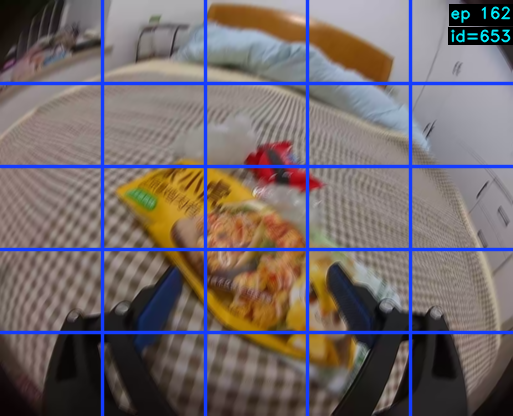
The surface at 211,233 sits 4 inches from the camera.
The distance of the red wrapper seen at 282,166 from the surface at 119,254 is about 6 inches.
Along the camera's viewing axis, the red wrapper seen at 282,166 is 7 inches out.
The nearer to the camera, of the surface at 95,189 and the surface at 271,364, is the surface at 271,364.
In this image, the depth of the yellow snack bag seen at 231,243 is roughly 4 inches.
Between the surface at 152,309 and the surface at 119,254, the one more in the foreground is the surface at 152,309.
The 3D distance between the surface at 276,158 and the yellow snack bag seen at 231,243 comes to 5 inches.
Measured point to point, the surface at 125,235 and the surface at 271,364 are 5 inches apart.
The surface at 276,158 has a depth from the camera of 8 inches.
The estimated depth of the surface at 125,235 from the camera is 5 inches.
